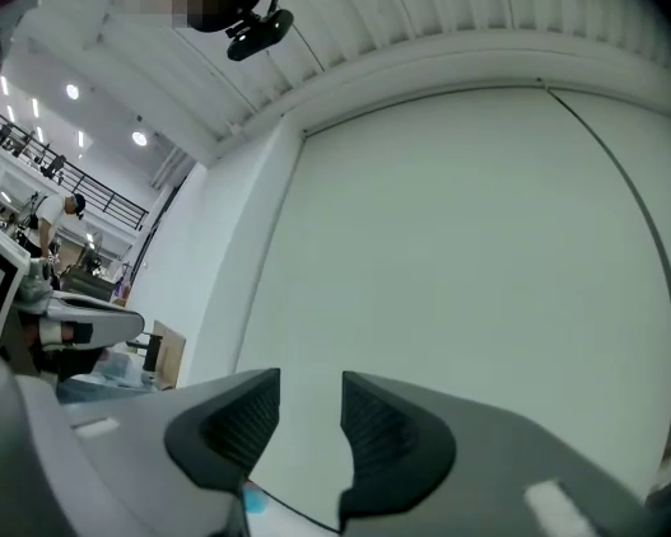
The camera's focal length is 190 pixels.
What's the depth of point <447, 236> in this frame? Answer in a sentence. The z-distance from the camera to point <447, 236> is 0.579 metres.
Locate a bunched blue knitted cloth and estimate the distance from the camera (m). I can't find the bunched blue knitted cloth in this picture.
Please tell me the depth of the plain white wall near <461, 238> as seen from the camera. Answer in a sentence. Measured from the camera, the plain white wall near <461, 238> is 0.555 metres away.
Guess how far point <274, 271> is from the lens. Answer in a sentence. From the lens, point <274, 271> is about 0.856 metres away.
